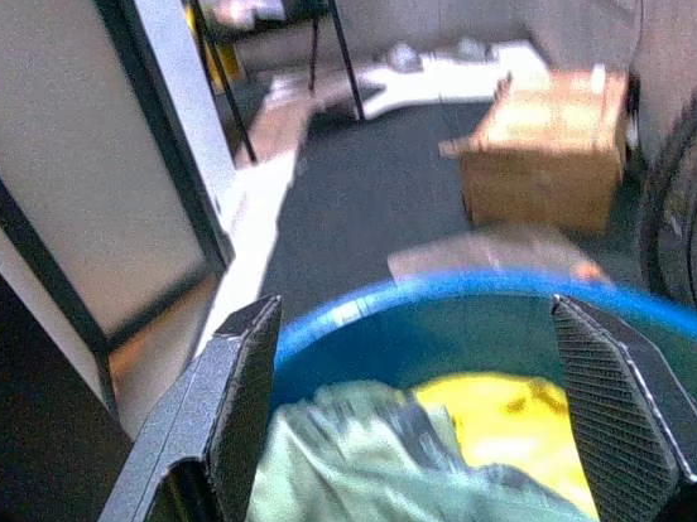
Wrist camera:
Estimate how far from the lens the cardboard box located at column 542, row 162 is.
Approx. 38.5 in.
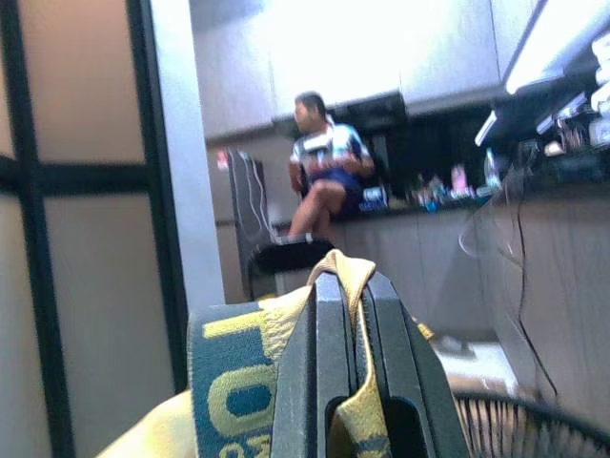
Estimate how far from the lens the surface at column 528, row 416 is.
Approx. 12.9 in.
